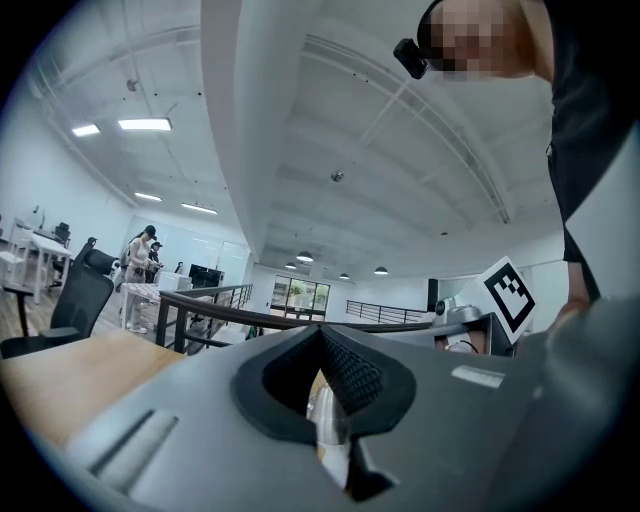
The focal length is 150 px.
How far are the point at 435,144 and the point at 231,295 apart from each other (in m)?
4.702

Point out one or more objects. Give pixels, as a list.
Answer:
- lamp (329,425)

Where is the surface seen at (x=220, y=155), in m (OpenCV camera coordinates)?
(-0.834, -0.825, 1.007)

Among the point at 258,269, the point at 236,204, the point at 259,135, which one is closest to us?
the point at 259,135

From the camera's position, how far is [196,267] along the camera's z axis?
2.876 m

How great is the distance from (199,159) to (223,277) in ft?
9.710

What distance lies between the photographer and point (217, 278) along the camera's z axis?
124.05 inches

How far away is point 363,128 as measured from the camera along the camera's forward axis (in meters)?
1.862

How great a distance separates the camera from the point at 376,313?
600.9cm

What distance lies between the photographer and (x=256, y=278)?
689.6cm

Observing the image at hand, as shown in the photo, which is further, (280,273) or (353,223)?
(280,273)

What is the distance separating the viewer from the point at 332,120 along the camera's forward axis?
5.980ft

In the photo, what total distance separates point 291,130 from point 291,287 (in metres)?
6.123

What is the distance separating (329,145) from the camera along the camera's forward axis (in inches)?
90.24

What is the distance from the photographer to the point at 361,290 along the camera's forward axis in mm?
6720

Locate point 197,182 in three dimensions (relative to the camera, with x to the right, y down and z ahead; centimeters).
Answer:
(-355.3, -206.1, 345.5)

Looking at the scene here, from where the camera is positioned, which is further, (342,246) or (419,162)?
(342,246)

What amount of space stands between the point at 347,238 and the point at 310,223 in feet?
5.537
